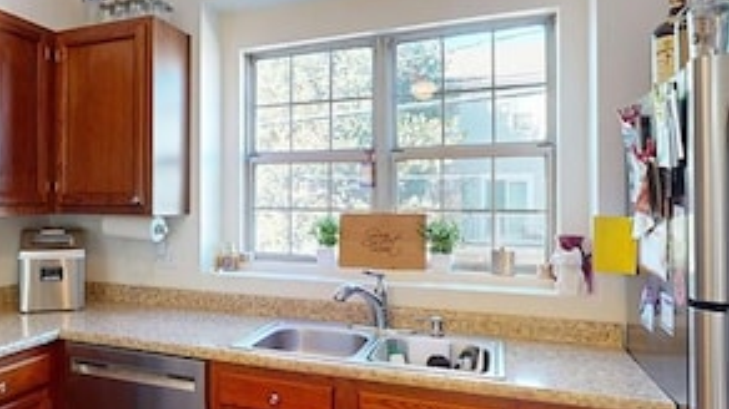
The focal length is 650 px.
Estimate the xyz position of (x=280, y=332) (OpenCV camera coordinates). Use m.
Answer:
(-0.34, 0.51, 2.55)

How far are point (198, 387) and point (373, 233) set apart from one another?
895 millimetres

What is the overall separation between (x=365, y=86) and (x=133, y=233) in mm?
1209

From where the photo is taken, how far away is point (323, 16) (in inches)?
118

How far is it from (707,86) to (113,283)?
2437mm

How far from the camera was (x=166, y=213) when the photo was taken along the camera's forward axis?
2.72 metres

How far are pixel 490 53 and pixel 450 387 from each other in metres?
1.50

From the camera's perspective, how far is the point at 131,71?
8.69 ft

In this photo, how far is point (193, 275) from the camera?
9.51 feet

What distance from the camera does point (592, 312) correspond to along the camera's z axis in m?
2.48

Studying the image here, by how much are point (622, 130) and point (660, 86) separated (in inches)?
15.6

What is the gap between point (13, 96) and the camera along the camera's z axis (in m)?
2.46

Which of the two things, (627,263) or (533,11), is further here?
(533,11)

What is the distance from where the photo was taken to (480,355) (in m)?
2.33

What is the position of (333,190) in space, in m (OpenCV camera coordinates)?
(-0.16, -0.05, 3.02)

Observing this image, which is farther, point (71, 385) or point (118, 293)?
point (118, 293)

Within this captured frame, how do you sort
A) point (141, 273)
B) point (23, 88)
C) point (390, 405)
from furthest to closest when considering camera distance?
point (141, 273) → point (23, 88) → point (390, 405)

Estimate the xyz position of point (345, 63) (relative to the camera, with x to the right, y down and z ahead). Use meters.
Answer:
(-0.12, -0.61, 3.06)

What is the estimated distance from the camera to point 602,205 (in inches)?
97.0

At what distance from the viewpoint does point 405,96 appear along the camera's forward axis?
9.76 feet

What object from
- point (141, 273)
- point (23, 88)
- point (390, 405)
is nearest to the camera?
point (390, 405)

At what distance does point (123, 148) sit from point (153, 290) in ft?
2.32
